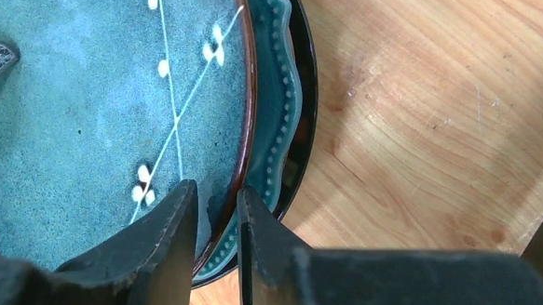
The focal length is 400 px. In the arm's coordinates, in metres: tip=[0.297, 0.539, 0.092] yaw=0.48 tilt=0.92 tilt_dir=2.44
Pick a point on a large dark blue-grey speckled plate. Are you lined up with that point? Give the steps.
Large dark blue-grey speckled plate: at (115, 116)
Where the gripper would land if lowered vertically: (219, 188)
Offset right in the picture ≈ -0.063 m
Offset up in the picture ≈ 0.028 m
Picture right, in the arm's axes = (cos(yaw), sin(yaw)) = (cos(0.48), sin(0.48)) = (0.887, 0.462)
Picture up, in the arm's axes = (-sin(yaw), cos(yaw)) = (-0.462, 0.887)
Move = offset right × picture right + offset up × picture up = -0.063 × (0.887, 0.462) + 0.028 × (-0.462, 0.887) = (-0.069, -0.004) m
Goal = tip + move = (0.297, 0.539) + (-0.069, -0.004) = (0.228, 0.535) m
Length of the move = √((-0.069)² + (-0.004)²) = 0.069 m
Lined up (within 0.02 m)? 0.069 ≥ 0.02, so no
